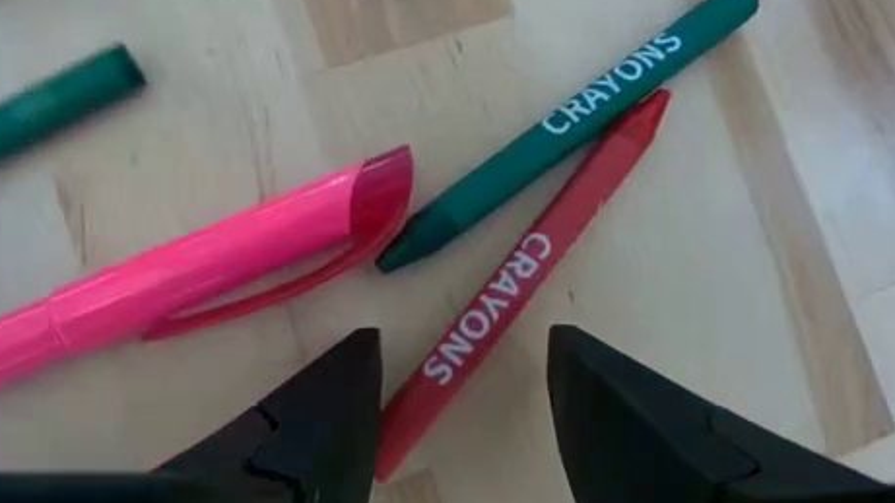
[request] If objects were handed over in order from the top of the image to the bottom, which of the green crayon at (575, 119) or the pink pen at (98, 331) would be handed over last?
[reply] the pink pen
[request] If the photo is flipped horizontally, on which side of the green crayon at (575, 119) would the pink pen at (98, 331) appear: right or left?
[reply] right
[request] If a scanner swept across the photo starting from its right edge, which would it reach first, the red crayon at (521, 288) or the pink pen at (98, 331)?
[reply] the red crayon
